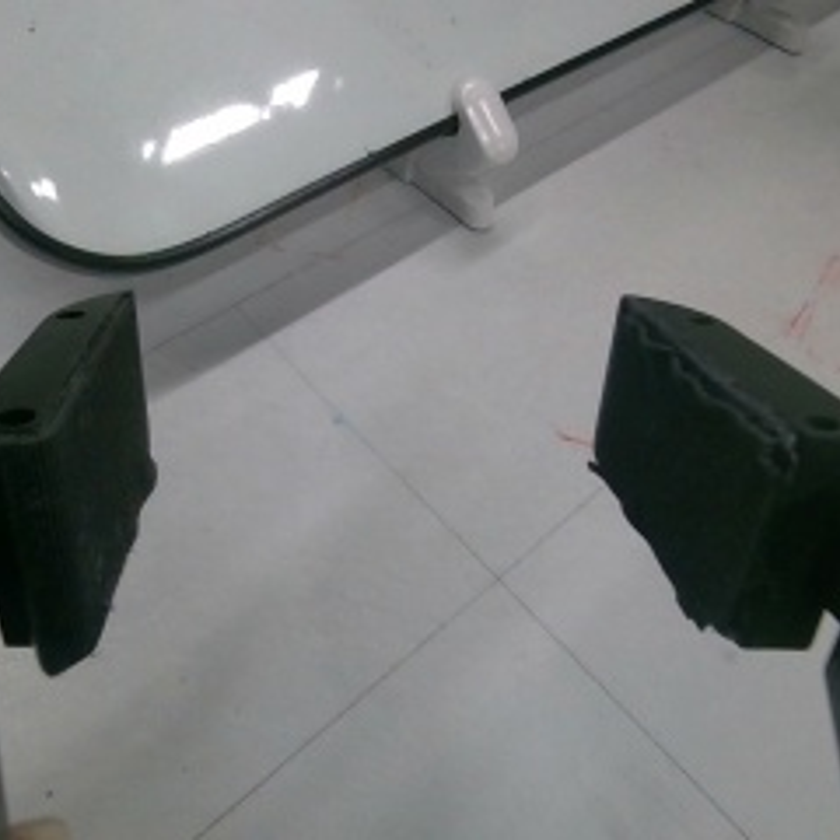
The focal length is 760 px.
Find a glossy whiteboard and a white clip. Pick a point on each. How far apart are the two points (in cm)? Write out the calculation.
Glossy whiteboard: pixel (145, 117), depth ≈ 15.5 cm
White clip: pixel (449, 166), depth ≈ 20.4 cm
Difference across the image ≈ 7.0 cm
Depth difference = 20.4 - 15.5 = 4.9 cm
Total distance = sqrt(difference across the image^2 + depth difference^2) = sqrt(7.0^2 + 4.9^2) = 8.5 cm
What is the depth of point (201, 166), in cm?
16.0
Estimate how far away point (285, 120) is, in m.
0.17
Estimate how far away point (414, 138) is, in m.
0.19
